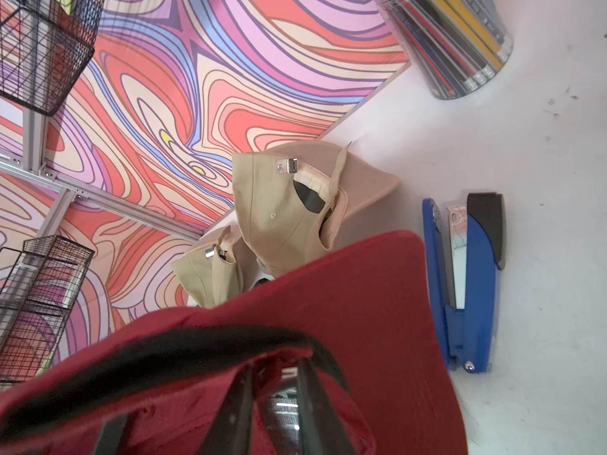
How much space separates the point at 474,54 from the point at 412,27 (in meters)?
0.076

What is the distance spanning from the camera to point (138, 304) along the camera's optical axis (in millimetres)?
666

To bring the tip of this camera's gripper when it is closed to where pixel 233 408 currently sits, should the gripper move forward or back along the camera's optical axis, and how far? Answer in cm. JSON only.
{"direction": "back", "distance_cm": 2.8}

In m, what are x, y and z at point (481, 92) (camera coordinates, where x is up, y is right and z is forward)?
(0.147, 0.205, 0.320)

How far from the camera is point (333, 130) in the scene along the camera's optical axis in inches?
19.83

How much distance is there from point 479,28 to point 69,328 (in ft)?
2.890

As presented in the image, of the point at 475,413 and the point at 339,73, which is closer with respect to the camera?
the point at 475,413

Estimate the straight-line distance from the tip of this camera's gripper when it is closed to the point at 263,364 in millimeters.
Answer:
7

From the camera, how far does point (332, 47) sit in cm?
42.4

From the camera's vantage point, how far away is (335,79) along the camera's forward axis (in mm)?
466

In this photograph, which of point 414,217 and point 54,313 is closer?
point 414,217

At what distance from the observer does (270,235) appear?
38.9 centimetres

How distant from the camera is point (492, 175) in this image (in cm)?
28.1

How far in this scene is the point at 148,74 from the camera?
43.8 cm

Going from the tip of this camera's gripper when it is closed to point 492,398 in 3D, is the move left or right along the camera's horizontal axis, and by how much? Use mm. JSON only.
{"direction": "right", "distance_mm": 160}

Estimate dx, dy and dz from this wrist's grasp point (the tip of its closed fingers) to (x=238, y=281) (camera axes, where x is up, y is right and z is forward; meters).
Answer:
(-0.044, -0.115, 0.368)

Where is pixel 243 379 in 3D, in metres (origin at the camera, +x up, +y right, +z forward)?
(-0.045, -0.019, 0.079)

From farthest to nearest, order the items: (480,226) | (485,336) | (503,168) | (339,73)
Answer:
(339,73)
(503,168)
(480,226)
(485,336)

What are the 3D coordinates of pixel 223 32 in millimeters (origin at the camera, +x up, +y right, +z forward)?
(291, -130, 396)

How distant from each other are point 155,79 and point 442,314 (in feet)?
1.817

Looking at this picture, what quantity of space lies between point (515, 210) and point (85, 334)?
82.8 centimetres

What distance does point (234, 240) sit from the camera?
19.28 inches

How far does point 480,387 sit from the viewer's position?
0.751ft

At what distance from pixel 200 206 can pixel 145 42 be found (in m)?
0.420

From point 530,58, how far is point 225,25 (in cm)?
39.5

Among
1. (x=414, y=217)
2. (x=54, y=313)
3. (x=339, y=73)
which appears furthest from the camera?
(x=54, y=313)
